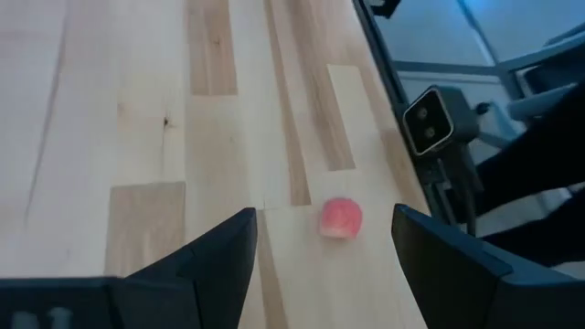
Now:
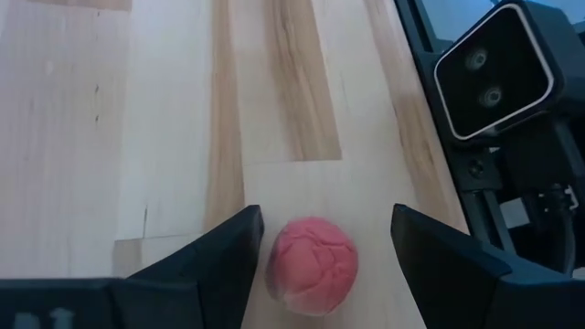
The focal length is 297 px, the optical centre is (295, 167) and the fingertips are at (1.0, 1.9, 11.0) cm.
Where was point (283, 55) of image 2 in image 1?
[319, 114]
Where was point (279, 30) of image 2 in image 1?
[315, 101]
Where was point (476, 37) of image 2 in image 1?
[420, 102]
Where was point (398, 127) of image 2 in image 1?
[384, 149]
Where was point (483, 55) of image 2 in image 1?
[425, 111]
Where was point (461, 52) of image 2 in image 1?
[414, 109]
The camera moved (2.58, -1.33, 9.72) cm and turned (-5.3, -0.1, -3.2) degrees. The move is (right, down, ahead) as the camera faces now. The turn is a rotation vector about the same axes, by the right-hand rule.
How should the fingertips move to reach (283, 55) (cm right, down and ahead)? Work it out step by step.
Match in image 1: (319, 114)
Lens distortion: small
With the camera's turn undone = (319, 114) rotated by (5.3, 0.1, 3.2) degrees = (324, 87)
Parallax in x = 324 - 283 = 41 px
Pixels from centre = 324 - 295 = 29 px
Depth = (focal length * move right - pixels from centre * move ahead) / parallax = (297 * 2.58 - 29 * 9.72) / 41 = (766.26 - 281.88) / 41 = 484.38 / 41 = 11.8 cm
Right of the camera = (x - centre x) * depth / focal length = (283 - 295) * 11.8 / 297 = -0.5 cm
Down from the camera = (y - centre y) * depth / focal length = (55 - 167) * 11.8 / 297 = -4.4 cm
Offset = (right, down, depth) - fingertips = (-0.5, -4.4, 11.8) - (1.0, 1.9, 11.0) = (-1.5, -6.3, 0.8) cm
Between the fingers? no
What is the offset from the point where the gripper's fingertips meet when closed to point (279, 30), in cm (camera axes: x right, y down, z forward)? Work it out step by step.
Match in image 1: (315, 101)
Lens distortion: small
With the camera's turn undone = (315, 101) rotated by (5.3, 0.1, 3.2) degrees = (321, 73)
Parallax in y = 73 - 30 = 43 px
Pixels from centre = 73 - 167 = -94 px
Depth = (focal length * move down - pixels from centre * move ahead) / parallax = (297 * (-1.33) - (-94) * 9.72) / 43 = (-395.01 - (-913.68)) / 43 = 518.67 / 43 = 12.1 cm
Right of the camera = (x - centre x) * depth / focal length = (279 - 295) * 12.1 / 297 = -0.7 cm
Down from the camera = (y - centre y) * depth / focal length = (30 - 167) * 12.1 / 297 = -5.6 cm
Offset = (right, down, depth) - fingertips = (-0.7, -5.6, 12.1) - (1.0, 1.9, 11.0) = (-1.7, -7.5, 1.1) cm
Between the fingers? no
